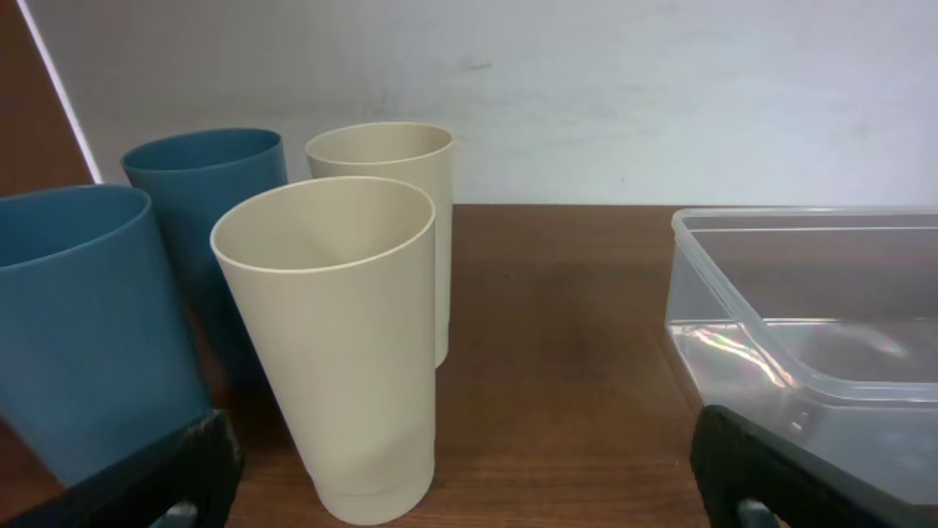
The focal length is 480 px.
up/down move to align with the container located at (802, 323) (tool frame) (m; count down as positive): 0.15
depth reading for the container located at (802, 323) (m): 0.40
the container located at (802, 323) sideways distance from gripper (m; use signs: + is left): -0.28
